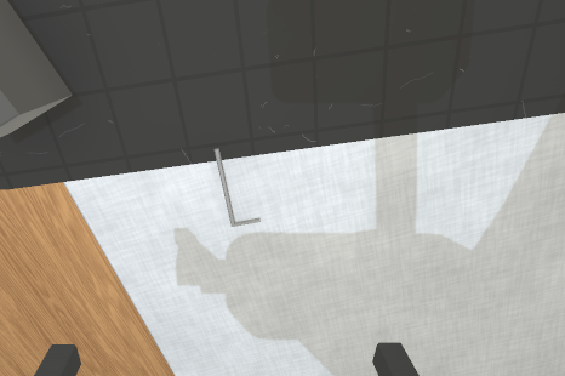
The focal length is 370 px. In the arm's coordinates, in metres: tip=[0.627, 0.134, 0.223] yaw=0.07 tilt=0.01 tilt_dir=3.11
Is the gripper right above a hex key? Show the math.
Hex key: at (227, 194)
Going straight down, the gripper lands at: (230, 198)
Offset right in the picture ≈ -0.002 m
Offset up in the picture ≈ 0.004 m
Picture right, in the arm's axes = (cos(yaw), sin(yaw)) = (cos(0.07), sin(0.07)) = (0.998, 0.070)
Picture up, in the arm's axes = (-sin(yaw), cos(yaw)) = (-0.070, 0.998)
Move = offset right × picture right + offset up × picture up = -0.002 × (0.998, 0.070) + 0.004 × (-0.070, 0.998) = (-0.002, 0.004) m
Target = tip + move = (0.627, 0.134) + (-0.002, 0.004) = (0.625, 0.138) m
Length of the move = √((-0.002)² + 0.004²) = 0.004 m
Lined up (within 0.02 m)? 0.004 < 0.02, so yes
